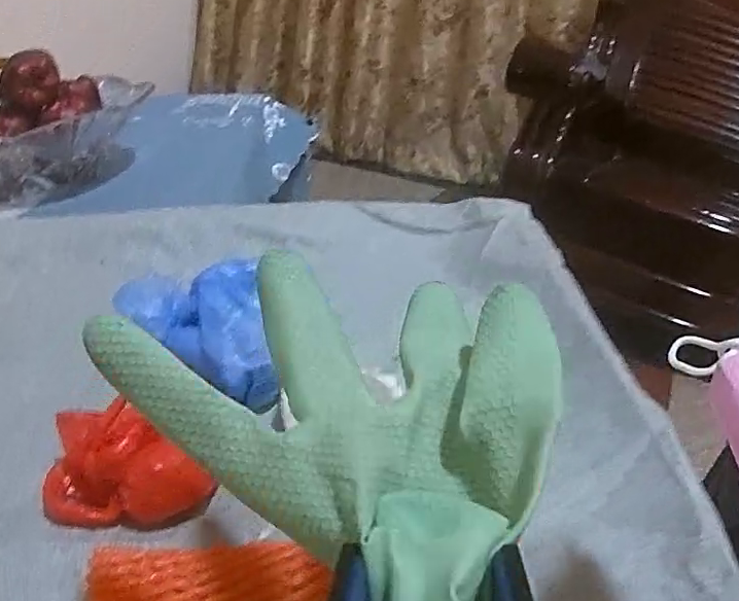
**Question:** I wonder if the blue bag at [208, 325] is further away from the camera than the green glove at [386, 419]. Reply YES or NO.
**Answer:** YES

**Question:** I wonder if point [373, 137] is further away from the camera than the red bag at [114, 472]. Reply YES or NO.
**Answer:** YES

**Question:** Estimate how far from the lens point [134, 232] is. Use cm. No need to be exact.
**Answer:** 48

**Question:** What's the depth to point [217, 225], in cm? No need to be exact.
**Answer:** 49

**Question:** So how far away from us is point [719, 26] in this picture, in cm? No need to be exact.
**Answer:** 150

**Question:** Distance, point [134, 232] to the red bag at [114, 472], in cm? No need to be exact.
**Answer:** 28

